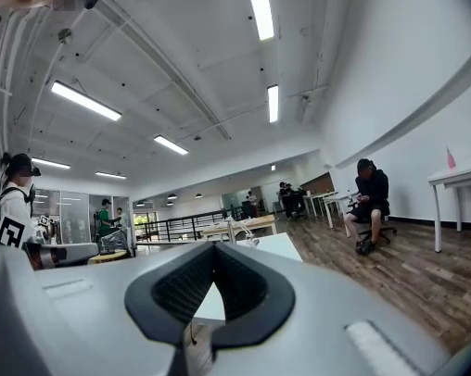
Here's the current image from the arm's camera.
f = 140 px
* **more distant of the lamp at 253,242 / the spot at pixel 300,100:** the spot at pixel 300,100
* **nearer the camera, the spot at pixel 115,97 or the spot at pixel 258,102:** the spot at pixel 115,97
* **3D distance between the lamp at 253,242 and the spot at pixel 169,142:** 312 cm
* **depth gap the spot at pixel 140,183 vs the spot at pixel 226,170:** 73 cm
